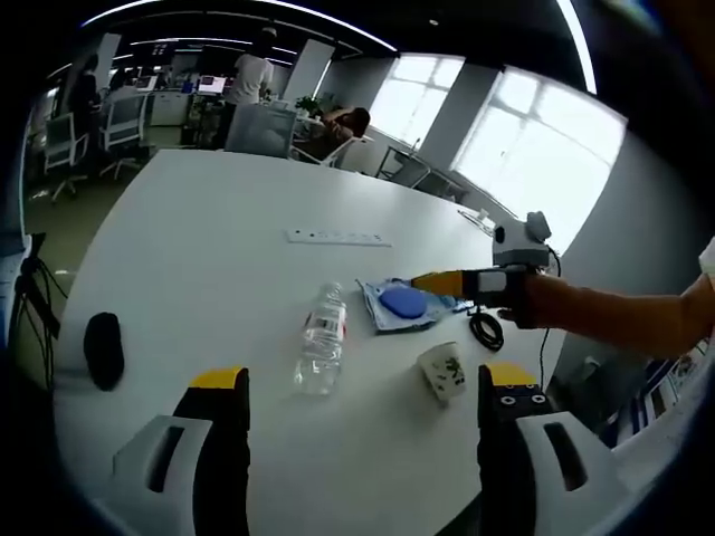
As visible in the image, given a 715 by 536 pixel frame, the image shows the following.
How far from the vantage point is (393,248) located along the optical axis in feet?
2.127

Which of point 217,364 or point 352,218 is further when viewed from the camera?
point 352,218

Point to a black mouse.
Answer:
(103, 348)

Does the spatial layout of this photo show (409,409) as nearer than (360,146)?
Yes

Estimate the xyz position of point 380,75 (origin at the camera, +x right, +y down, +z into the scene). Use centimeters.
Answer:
(34.2, -389.9, 363.2)

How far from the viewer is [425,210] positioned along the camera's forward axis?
110.6 cm

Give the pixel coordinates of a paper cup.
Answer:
(444, 372)

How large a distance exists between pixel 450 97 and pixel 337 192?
3011 millimetres

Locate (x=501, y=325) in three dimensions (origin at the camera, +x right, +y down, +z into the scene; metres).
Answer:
(0.387, 0.167, 0.569)

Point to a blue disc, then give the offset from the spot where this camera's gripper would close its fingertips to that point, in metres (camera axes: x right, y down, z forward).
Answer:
(403,300), offset (0.083, 0.018, 0.337)

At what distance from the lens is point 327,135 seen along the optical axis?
185.9 centimetres

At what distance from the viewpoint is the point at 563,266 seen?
166.9cm

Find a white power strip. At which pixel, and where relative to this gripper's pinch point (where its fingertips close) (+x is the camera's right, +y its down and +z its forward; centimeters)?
[337, 237], offset (-6.0, -12.2, 44.8)

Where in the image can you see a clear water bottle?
[322, 341]

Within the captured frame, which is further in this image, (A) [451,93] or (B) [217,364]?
(A) [451,93]

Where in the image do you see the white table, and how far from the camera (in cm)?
(223, 246), 38.6 cm

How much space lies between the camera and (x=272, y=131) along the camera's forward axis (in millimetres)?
1345

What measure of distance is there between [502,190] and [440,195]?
0.769 meters

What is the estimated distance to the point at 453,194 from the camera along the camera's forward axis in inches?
99.00

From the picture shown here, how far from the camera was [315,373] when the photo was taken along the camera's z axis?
270 mm

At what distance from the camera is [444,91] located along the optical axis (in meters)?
2.692

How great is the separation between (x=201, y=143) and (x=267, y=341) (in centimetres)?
375.0

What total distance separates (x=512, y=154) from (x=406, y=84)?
2.454 m
